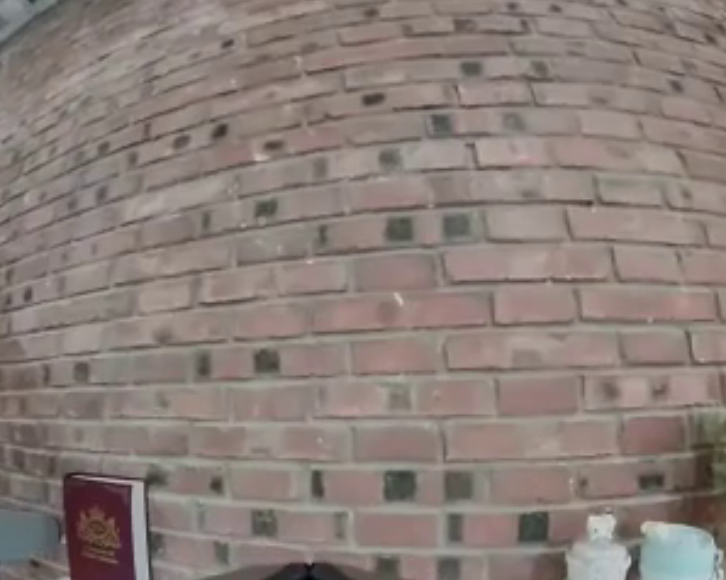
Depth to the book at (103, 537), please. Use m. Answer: 0.390 metres
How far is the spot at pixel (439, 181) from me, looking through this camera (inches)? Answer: 21.5 inches
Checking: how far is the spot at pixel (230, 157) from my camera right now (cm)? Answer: 60.5 centimetres
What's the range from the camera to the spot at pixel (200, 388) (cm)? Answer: 49.7 centimetres
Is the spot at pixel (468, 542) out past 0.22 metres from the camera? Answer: yes
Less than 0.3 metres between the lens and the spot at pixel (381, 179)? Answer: no
